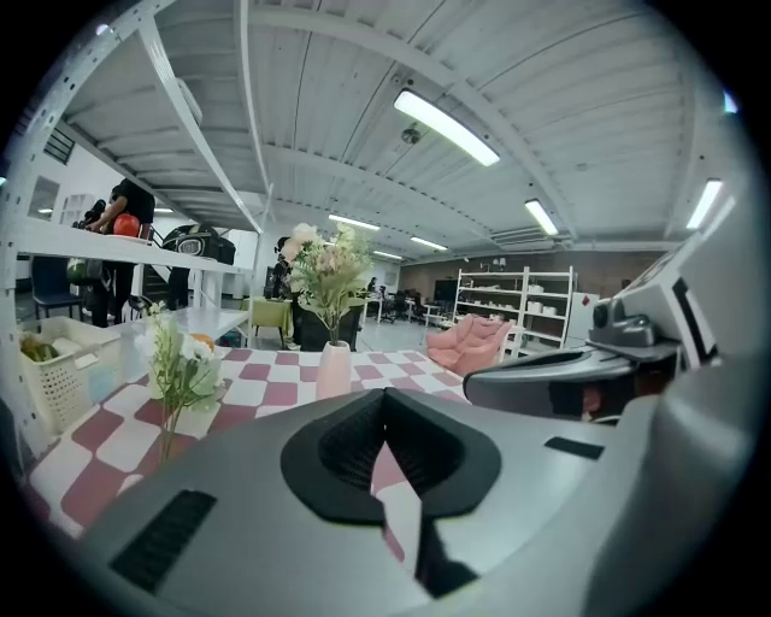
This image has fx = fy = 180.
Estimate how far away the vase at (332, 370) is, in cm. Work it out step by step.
Actual size ≈ 5.2 cm
Edge pixels: (318, 370), (351, 370)
Size in pixels = 351 − 318 = 33 px
Distance = focal length × actual size / size in pixels = 180 × 5.2 / 33 = 28.4 cm
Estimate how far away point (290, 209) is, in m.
4.083
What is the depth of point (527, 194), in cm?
220.6
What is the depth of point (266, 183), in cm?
135.7
